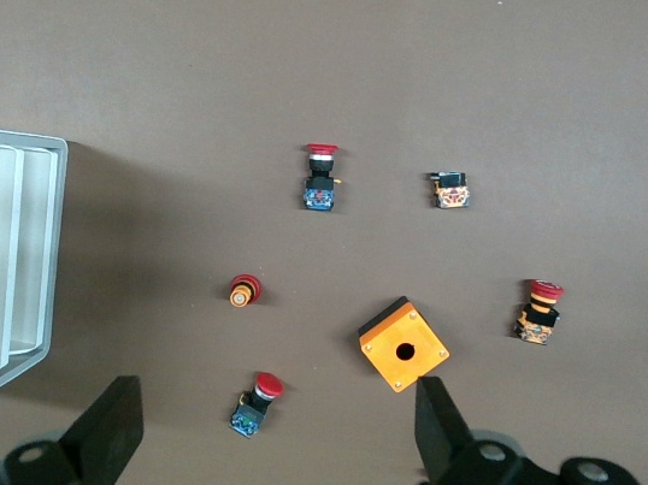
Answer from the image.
**Question:** what is distance of the orange cube at 402,345 to the camera
**Answer:** It's roughly 21.6 inches from the lens.

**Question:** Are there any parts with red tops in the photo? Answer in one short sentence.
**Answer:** Yes, several of the small parts have red tops.

**Question:** camera to the red-capped buttons at 319,176 distance pls
**Answer:** Roughly 21.7 inches from the viewpoint.

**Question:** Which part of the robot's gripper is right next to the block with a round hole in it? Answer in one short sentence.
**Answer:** The tip of the right gripper finger is right next to the block.

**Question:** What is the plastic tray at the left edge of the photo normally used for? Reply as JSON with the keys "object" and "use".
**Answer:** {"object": "plastic tray", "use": "holding and sorting small items"}

